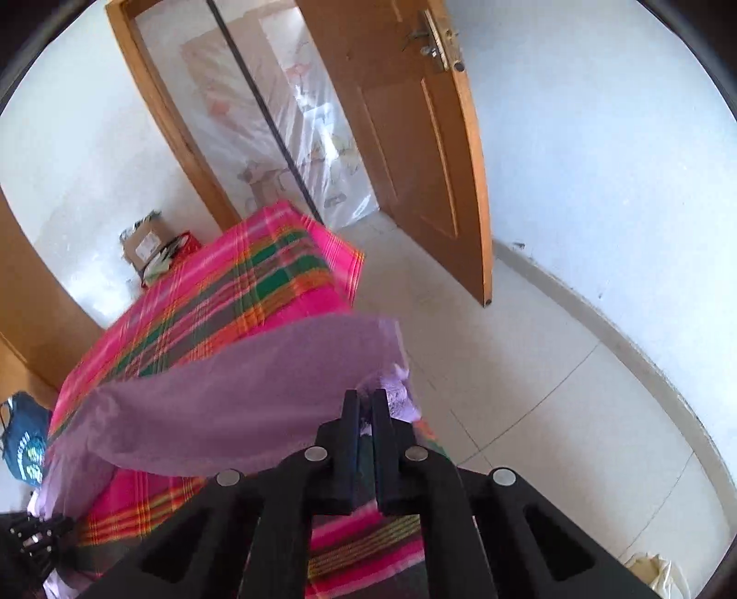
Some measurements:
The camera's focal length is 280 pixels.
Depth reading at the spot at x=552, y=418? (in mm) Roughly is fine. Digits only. 672
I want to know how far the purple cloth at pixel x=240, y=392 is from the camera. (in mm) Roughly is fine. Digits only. 161
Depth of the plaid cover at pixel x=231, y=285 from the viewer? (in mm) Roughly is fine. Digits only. 279
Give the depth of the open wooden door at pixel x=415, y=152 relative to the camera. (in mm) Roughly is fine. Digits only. 850
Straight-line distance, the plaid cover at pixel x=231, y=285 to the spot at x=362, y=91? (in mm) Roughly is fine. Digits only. 1105
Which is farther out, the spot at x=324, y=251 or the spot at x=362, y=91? spot at x=362, y=91
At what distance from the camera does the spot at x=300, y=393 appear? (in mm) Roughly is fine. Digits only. 150
